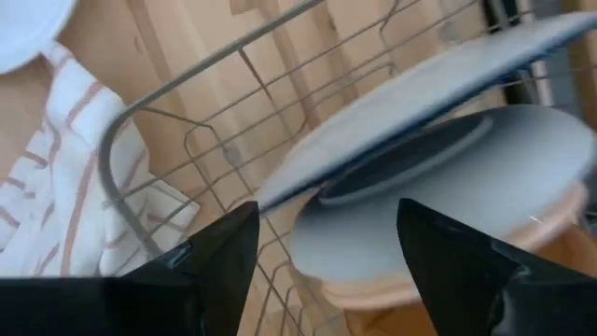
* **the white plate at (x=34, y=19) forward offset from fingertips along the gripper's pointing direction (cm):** 21
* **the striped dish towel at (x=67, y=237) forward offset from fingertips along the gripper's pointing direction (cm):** 10
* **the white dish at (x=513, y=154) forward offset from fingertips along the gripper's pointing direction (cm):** 4
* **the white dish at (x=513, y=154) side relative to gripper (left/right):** right
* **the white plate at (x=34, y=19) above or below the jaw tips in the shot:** above
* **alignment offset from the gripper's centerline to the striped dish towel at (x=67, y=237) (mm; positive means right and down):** (-192, 78)
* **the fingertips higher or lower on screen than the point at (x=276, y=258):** higher
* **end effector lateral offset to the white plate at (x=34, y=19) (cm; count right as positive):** -26
